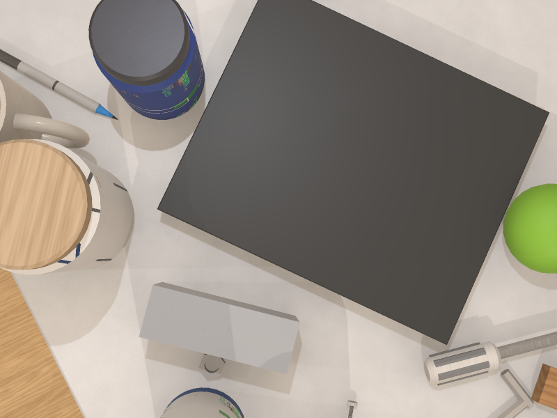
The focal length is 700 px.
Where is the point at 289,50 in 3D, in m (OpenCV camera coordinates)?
(0.007, -0.110, 0.482)

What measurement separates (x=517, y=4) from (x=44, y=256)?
381 millimetres

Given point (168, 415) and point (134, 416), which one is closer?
point (168, 415)

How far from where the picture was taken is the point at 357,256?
475mm

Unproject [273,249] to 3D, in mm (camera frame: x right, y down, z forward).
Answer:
(-3, 28, 473)

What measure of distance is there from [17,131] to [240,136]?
143 millimetres

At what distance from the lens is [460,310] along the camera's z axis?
1.559 feet

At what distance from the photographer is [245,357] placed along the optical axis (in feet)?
1.467

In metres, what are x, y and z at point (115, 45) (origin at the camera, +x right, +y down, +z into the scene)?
(-0.092, -0.092, 0.393)

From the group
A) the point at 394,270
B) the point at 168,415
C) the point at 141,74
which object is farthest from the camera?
the point at 394,270

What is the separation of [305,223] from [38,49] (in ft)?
0.756

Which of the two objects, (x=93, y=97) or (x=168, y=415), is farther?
(x=93, y=97)

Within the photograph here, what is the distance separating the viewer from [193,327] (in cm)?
44.7

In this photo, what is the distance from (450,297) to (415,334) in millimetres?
42

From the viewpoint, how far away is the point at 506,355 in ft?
1.596

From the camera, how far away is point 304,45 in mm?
483

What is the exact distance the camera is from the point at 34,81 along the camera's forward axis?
500 mm

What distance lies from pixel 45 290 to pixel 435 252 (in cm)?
27.4

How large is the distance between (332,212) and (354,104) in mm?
77

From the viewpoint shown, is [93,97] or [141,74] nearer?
[141,74]

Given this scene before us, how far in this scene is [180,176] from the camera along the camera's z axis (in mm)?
474

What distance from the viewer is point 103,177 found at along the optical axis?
415 millimetres

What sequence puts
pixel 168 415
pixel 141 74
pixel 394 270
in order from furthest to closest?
pixel 394 270, pixel 168 415, pixel 141 74
